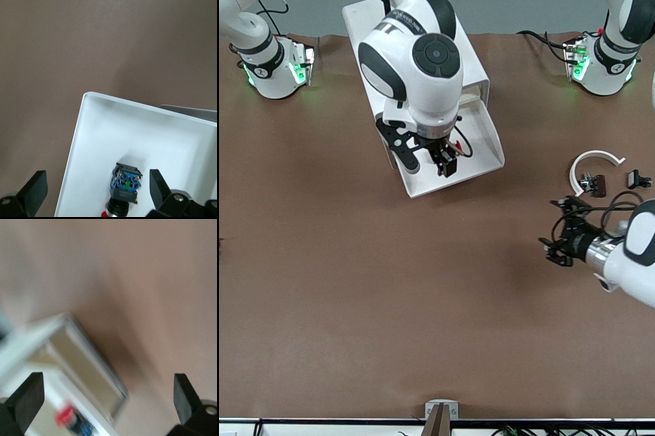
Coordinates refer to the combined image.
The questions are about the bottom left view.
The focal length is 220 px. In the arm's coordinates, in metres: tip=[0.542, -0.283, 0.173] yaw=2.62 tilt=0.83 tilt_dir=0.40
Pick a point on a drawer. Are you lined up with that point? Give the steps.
Drawer: at (81, 368)
Going straight down, the gripper lands at: (193, 270)
Gap right in the picture ≈ -0.201 m
Gap up in the picture ≈ -0.324 m
Picture right, in the arm's axes = (cos(yaw), sin(yaw)) = (cos(2.62), sin(2.62)) = (-0.867, 0.498)
Picture up, in the arm's axes = (-sin(yaw), cos(yaw)) = (-0.498, -0.867)
Move = gap right * picture right + gap up * picture up = -0.201 * (-0.867, 0.498) + (-0.324) * (-0.498, -0.867) = (0.336, 0.181) m
New position = tip + move = (0.542, -0.283) + (0.336, 0.181) = (0.878, -0.102) m
Distance to move = sqrt(0.336^2 + 0.181^2) = 0.382 m
Lined up (within 0.02 m)? 0.382 >= 0.02, so no
